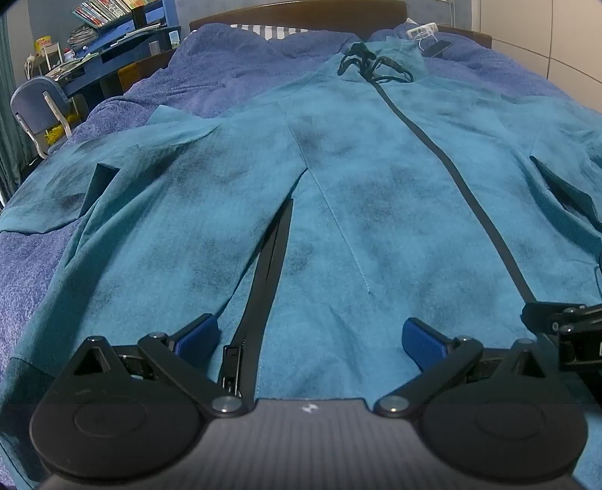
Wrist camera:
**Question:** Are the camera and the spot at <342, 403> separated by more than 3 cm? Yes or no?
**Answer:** Yes.

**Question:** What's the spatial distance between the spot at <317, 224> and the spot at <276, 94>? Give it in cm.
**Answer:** 39.6 cm.

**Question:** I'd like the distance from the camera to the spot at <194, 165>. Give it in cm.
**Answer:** 28.2 cm.

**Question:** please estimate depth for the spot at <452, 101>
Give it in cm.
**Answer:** 38.2 cm.

